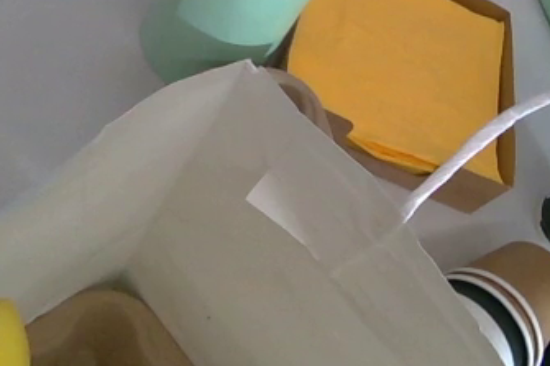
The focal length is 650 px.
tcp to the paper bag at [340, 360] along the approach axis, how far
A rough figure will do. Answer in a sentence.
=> The forward offset of the paper bag at [340, 360] from the gripper's fingertips along the gripper's axis is 0.12 m.
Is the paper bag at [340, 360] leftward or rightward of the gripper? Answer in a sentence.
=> For alignment with the paper bag at [340, 360], the direction of travel is right.
